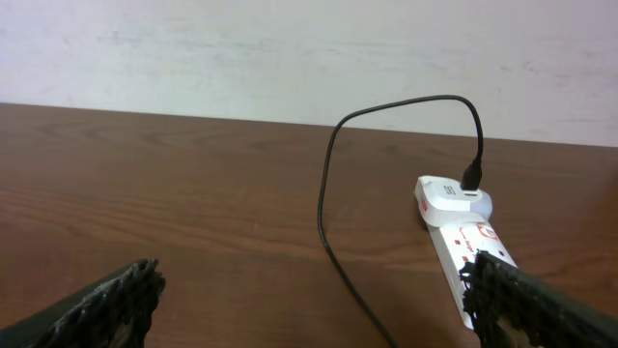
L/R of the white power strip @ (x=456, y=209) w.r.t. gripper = Right
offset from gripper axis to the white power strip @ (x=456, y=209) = Right 153 mm, down 96 mm
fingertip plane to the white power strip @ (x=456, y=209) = 205 mm
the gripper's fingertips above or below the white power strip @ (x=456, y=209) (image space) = Below
